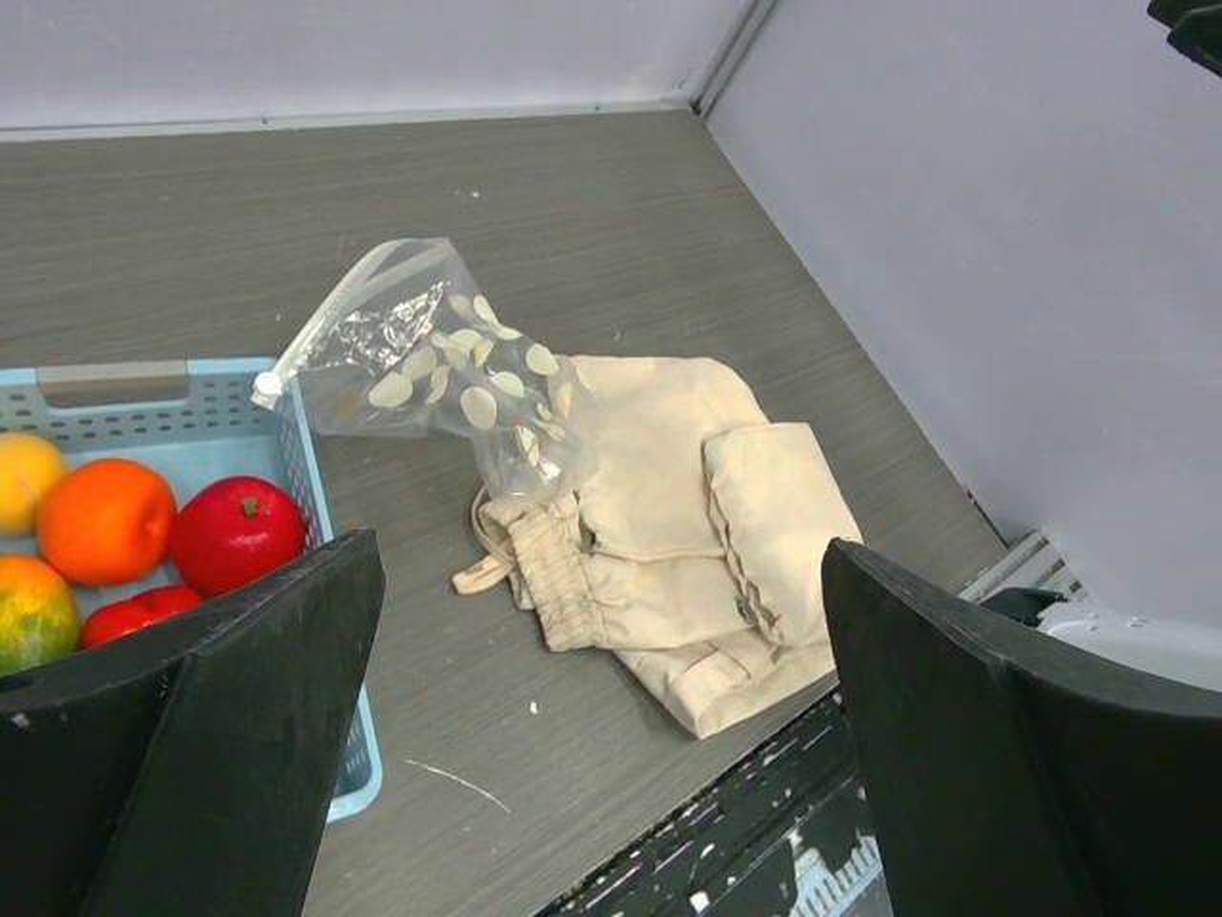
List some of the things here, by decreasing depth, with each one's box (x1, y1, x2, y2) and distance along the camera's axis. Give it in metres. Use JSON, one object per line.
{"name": "beige cloth bag", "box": [454, 357, 859, 737], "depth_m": 0.650}
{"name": "blue plastic basket", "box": [0, 357, 382, 821], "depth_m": 0.520}
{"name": "clear plastic zipper bag", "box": [252, 239, 598, 501], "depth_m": 0.511}
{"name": "yellow fruit", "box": [0, 432, 67, 537], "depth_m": 0.437}
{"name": "orange fruit", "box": [36, 458, 176, 586], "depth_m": 0.431}
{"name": "orange fruit", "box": [0, 556, 80, 676], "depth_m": 0.402}

